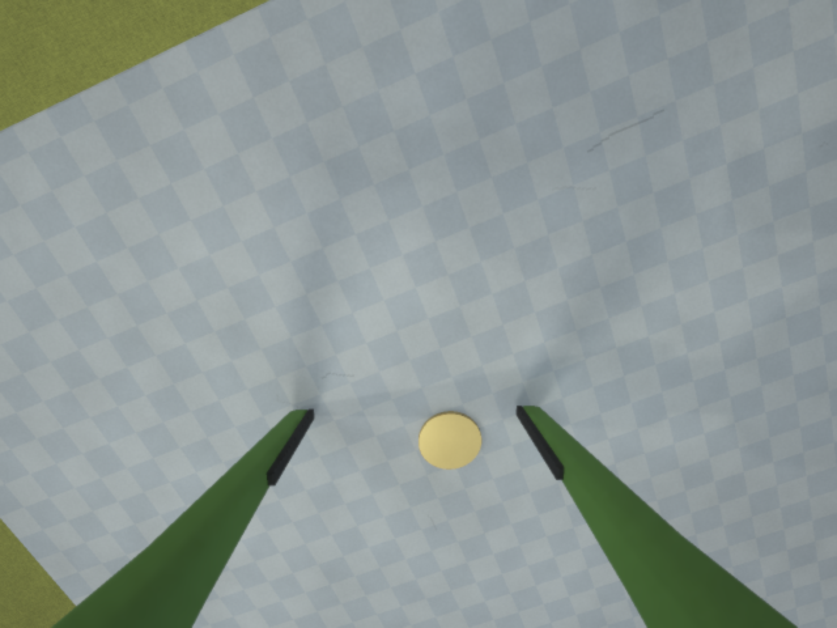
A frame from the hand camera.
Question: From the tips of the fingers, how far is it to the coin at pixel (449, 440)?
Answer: 2 cm

